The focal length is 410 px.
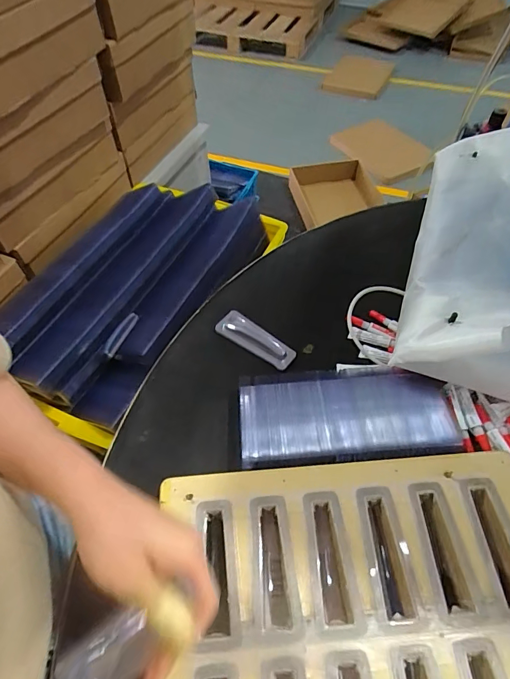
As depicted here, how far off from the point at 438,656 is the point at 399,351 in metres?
0.263

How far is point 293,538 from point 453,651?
0.472ft

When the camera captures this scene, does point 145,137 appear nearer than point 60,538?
No

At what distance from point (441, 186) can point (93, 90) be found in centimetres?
64.9

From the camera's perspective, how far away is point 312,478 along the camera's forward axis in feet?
1.277

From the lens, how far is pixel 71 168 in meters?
0.814

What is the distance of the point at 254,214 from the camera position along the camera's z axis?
82.6cm

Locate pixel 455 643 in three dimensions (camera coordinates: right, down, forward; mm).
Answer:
(156, 238, 316)

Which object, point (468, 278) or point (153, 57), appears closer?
point (468, 278)

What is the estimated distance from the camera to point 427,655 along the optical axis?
0.312m

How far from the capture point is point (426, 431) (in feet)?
1.426

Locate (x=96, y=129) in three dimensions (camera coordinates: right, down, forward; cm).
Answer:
(-32.1, -42.4, 82.0)

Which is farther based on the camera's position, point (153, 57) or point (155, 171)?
point (155, 171)

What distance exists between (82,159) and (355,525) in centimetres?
83.1

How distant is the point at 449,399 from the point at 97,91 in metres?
0.811

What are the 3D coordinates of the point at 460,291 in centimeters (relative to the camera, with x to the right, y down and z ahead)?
(23.2, -5.4, 45.7)

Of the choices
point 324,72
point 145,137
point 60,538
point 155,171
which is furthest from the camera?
point 324,72

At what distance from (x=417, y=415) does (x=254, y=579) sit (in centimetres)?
23.5

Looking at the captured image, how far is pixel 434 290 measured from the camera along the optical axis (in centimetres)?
47.2

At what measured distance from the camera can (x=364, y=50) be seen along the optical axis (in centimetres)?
225.7

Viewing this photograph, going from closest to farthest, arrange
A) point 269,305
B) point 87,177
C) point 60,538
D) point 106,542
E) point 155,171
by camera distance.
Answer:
point 106,542, point 60,538, point 269,305, point 87,177, point 155,171

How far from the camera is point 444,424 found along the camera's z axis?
440 millimetres

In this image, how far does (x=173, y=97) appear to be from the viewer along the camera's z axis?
1001 millimetres
